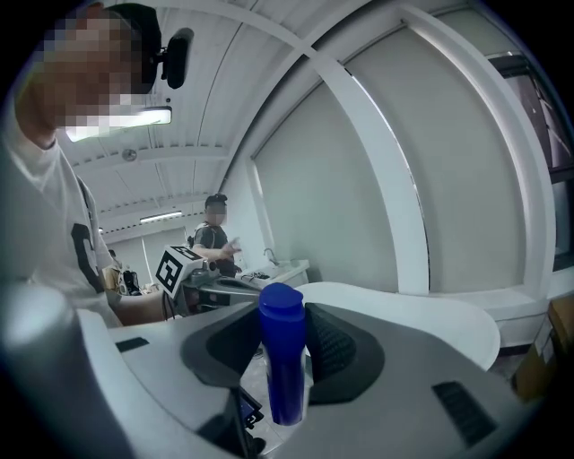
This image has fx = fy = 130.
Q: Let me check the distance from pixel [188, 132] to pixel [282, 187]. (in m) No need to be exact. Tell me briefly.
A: Close to 1.6 m.
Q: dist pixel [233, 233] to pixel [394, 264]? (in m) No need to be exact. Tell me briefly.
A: I get 2.9 m.
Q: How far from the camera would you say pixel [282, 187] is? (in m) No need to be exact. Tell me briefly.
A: About 1.7 m from the camera.
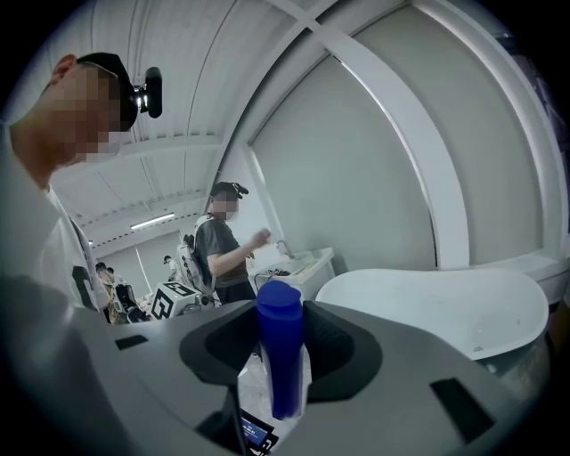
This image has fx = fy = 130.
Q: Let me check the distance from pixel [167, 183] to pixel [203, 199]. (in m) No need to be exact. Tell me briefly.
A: Close to 1.3 m.
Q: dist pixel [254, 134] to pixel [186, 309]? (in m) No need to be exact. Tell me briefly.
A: I get 2.2 m.
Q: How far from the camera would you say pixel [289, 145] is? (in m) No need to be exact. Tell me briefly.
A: About 1.4 m from the camera.
